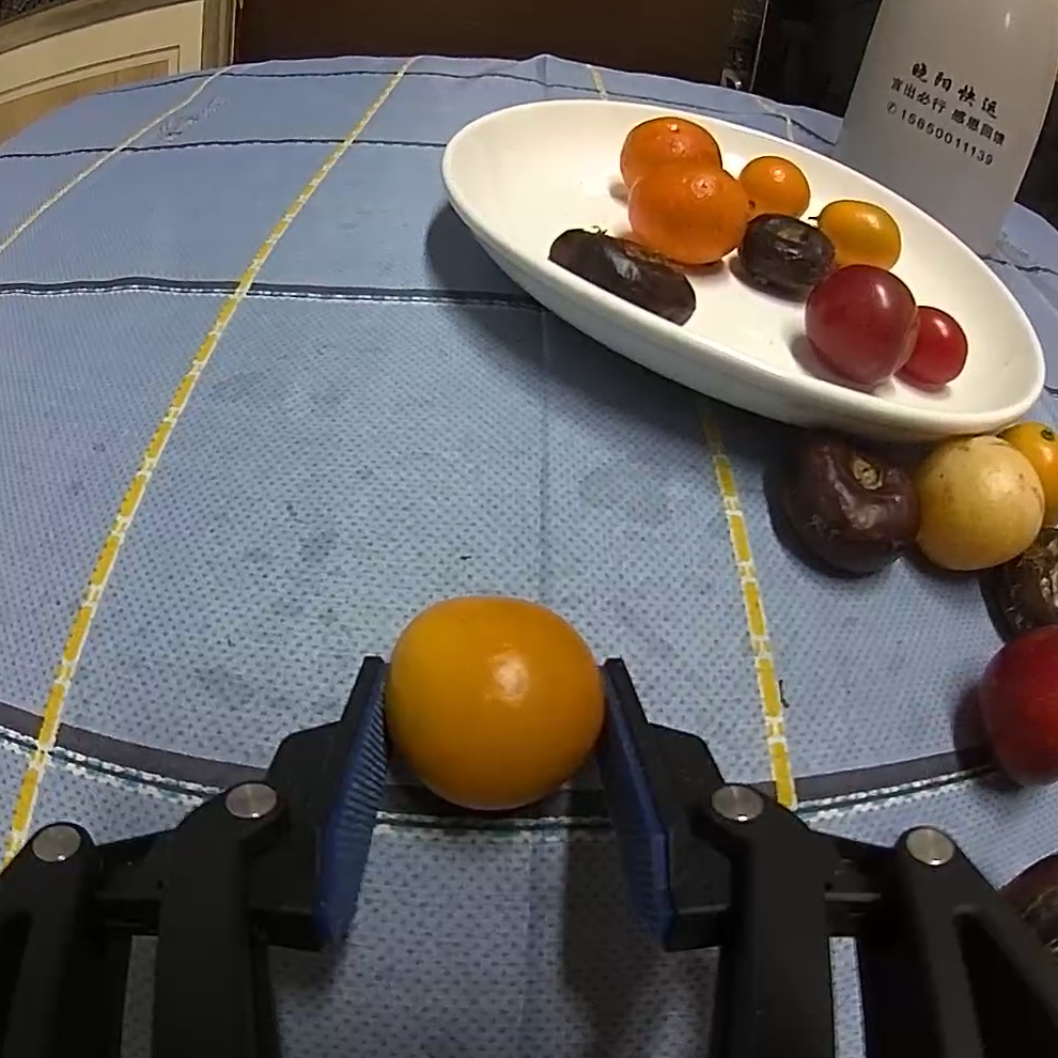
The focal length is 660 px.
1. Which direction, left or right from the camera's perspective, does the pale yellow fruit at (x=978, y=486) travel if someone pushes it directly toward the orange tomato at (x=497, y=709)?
left
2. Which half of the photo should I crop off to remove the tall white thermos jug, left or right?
right
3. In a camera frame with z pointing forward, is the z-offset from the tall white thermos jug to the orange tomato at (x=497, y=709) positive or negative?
negative
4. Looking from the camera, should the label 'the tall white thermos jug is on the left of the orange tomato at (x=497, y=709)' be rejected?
yes
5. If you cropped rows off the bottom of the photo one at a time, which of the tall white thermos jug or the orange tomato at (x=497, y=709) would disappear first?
the orange tomato
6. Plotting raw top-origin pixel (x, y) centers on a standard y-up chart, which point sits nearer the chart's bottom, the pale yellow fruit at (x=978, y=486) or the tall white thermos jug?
the tall white thermos jug
